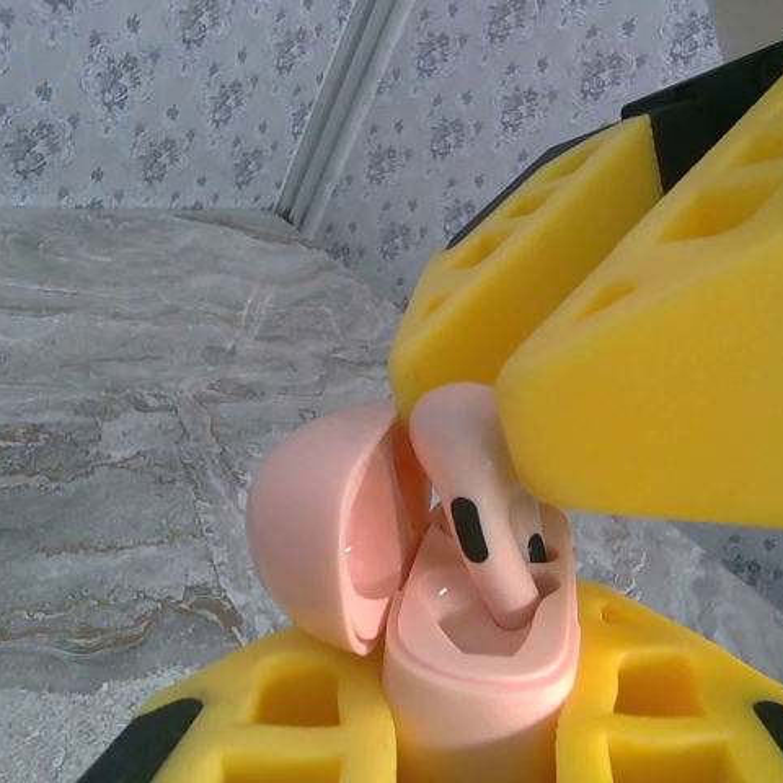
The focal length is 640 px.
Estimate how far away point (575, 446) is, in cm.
6.2
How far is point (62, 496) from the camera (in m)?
0.31
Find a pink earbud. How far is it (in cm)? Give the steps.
Location: (452, 428)
Edge pixels: (441, 389), (531, 615)
Size in the image = sqrt((531 - 441)^2 + (615 - 389)^2) = 243 px
Physical size: about 2.7 cm
Distance = focal length * physical size / size in the image = 640 * 2.7 / 243 = 7.1 cm
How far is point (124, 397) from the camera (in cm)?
38.4
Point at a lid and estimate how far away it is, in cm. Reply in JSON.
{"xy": [341, 493], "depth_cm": 6.2}
